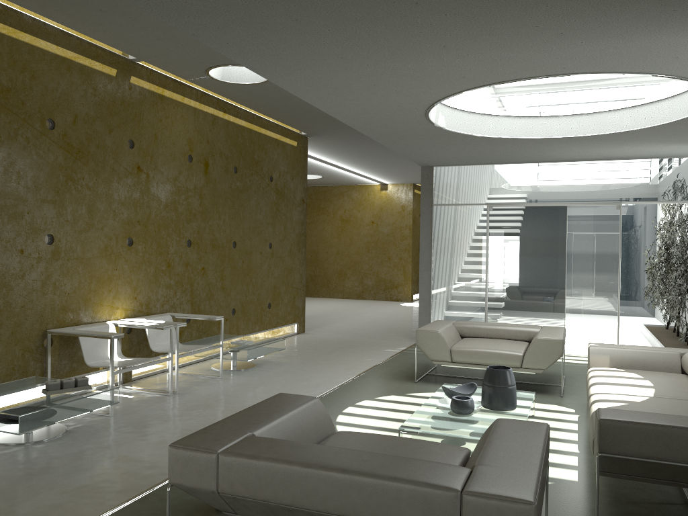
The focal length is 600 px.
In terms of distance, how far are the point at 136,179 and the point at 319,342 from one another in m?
3.92

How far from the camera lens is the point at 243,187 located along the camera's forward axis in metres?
8.16

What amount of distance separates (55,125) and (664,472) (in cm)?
520

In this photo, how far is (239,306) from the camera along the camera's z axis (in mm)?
8123

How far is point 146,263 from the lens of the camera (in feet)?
20.9

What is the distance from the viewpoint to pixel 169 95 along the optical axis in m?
6.66

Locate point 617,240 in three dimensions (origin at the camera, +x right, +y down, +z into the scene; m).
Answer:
(3.70, -0.23, 8.08)

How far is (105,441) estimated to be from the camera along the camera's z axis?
4.26 m

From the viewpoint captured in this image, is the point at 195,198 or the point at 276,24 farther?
the point at 195,198

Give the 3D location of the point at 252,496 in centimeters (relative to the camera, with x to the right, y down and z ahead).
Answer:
(-36, 94, 234)

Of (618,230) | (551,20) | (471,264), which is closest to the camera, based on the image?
(551,20)

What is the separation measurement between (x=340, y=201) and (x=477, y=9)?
14110mm

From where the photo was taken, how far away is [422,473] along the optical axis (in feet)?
7.15

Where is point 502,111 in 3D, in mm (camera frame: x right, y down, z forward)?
(1774, -1631, 6651)

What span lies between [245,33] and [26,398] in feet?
9.73

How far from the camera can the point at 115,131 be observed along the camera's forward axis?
590 cm

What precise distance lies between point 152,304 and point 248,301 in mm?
2044

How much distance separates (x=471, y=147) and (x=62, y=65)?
4.61 meters

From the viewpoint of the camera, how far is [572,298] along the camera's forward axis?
8.29 m

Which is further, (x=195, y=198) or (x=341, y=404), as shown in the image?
(x=195, y=198)

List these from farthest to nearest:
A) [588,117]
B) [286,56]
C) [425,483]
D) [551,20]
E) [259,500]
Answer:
1. [588,117]
2. [286,56]
3. [551,20]
4. [259,500]
5. [425,483]

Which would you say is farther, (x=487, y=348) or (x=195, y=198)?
(x=195, y=198)

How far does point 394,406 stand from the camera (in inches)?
210
